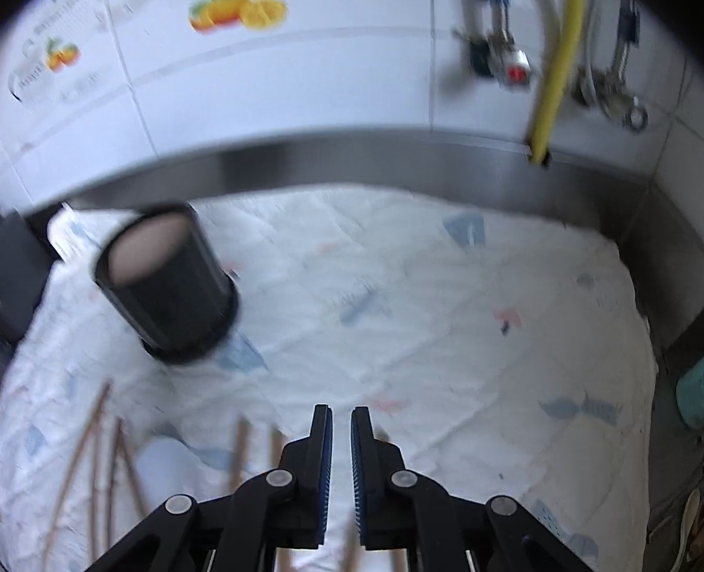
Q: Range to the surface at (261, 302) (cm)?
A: 31.0cm
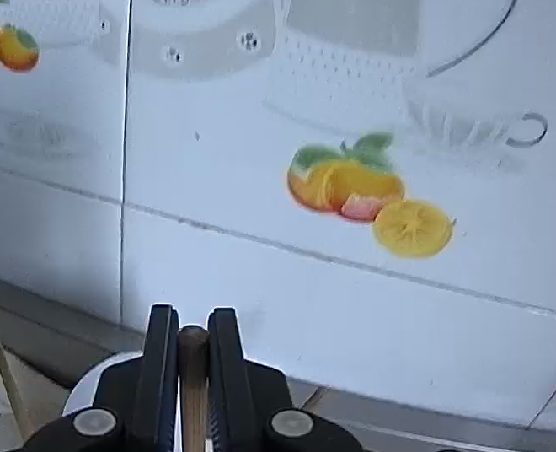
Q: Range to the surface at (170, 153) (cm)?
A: 29.6cm
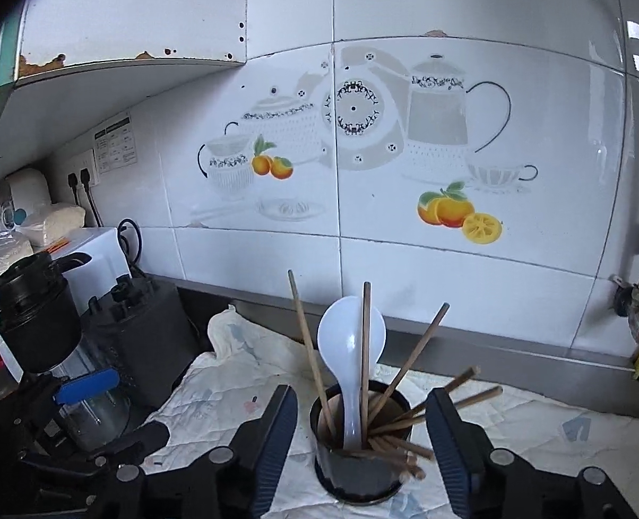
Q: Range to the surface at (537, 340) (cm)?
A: 35.2cm
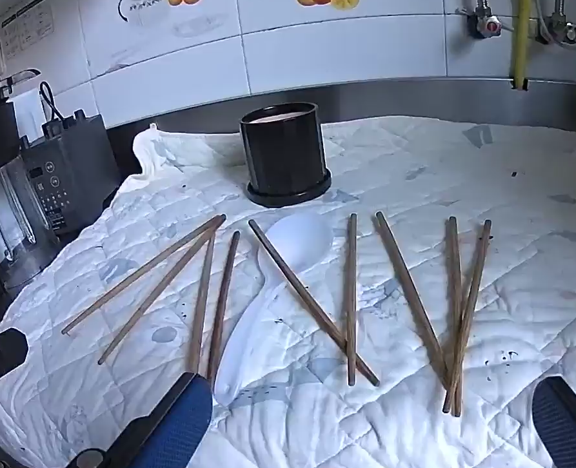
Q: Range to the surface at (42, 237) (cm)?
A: 53.5cm
